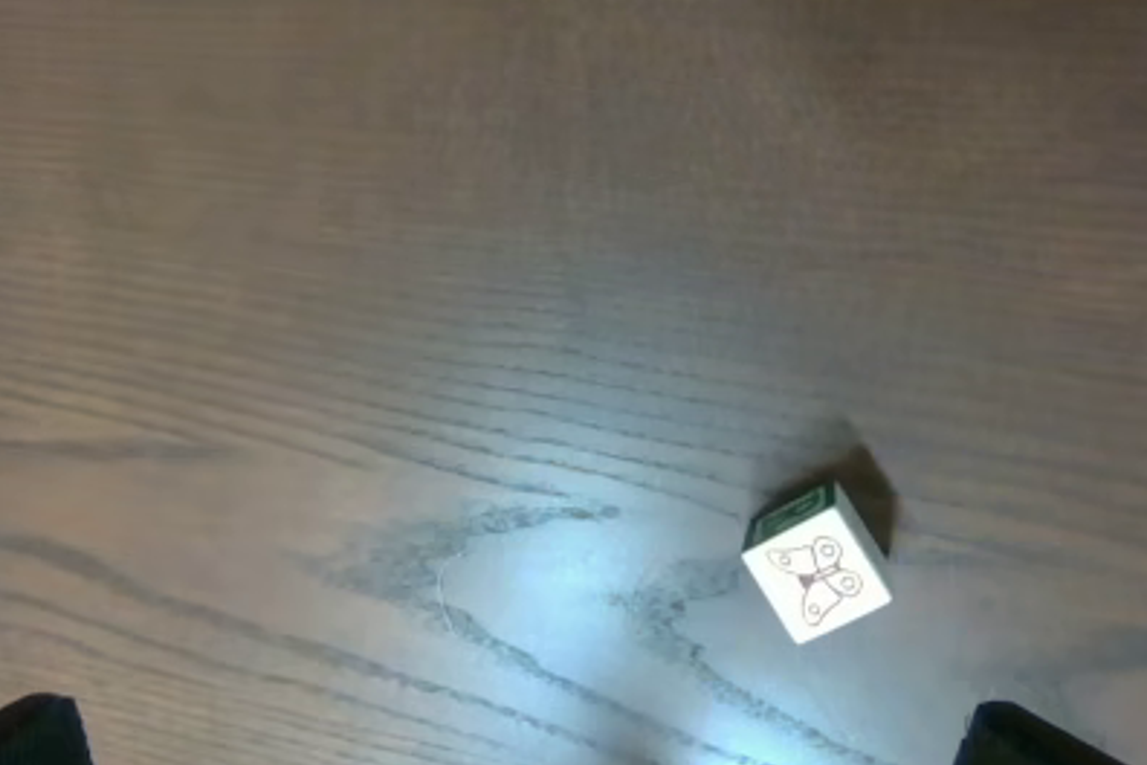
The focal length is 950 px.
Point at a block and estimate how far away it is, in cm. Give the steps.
Pixel: (809, 546)
Edge pixels: (762, 590), (871, 536)
Size in pixels = sqrt((871 - 762)^2 + (590 - 536)^2) = 122 px
Physical size ≈ 3.3 cm
Depth = focal length * physical size / size in pixels = 950 * 3.3 / 122 = 25.7 cm
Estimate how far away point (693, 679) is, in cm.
30.6
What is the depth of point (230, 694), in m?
0.365
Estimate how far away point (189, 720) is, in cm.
37.4
